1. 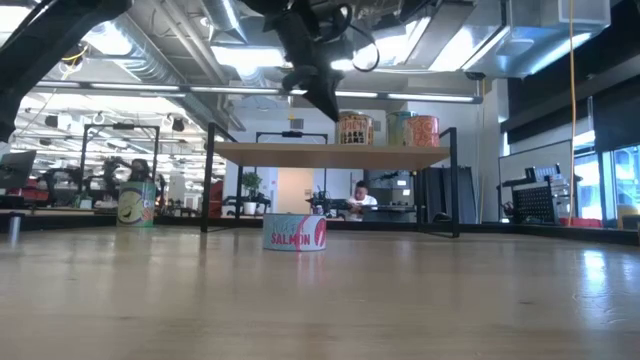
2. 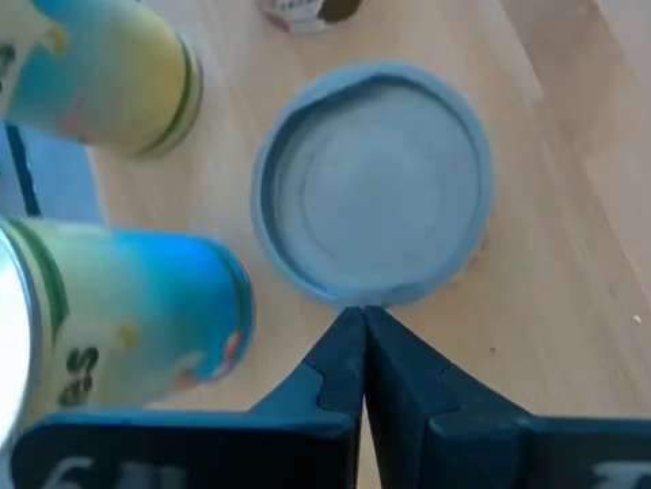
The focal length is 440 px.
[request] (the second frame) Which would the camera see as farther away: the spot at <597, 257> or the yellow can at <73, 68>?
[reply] Looking at the spot at <597, 257> and the yellow can at <73, 68>, the one further back is the spot at <597, 257>.
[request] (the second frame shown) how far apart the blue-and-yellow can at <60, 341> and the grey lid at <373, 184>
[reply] The segment joining the blue-and-yellow can at <60, 341> and the grey lid at <373, 184> has a length of 8.8 centimetres.
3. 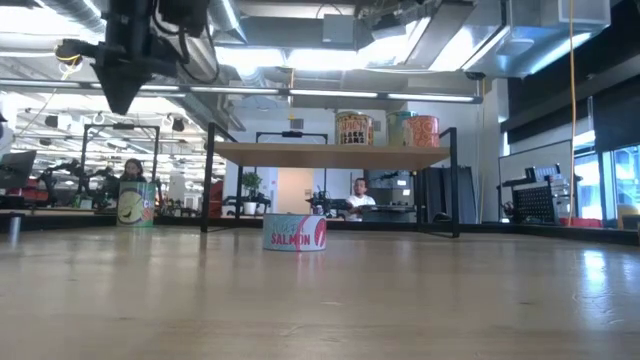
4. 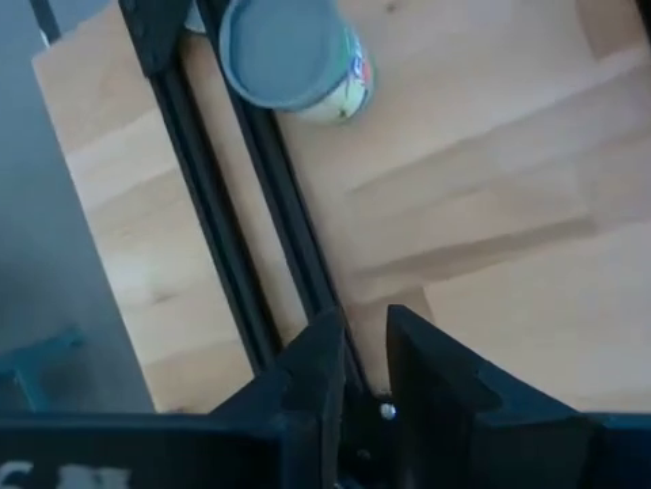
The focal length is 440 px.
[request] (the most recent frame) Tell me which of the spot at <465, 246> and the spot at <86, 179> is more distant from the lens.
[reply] Of the spot at <465, 246> and the spot at <86, 179>, the one farther from the camera is the spot at <86, 179>.
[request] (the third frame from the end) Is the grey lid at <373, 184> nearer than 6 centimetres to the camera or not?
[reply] No.
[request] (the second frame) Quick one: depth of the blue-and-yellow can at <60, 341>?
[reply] The blue-and-yellow can at <60, 341> sits 10.4 centimetres from the camera.
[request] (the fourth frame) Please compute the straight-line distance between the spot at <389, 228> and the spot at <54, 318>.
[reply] The distance of the spot at <389, 228> from the spot at <54, 318> is about 139.9 centimetres.
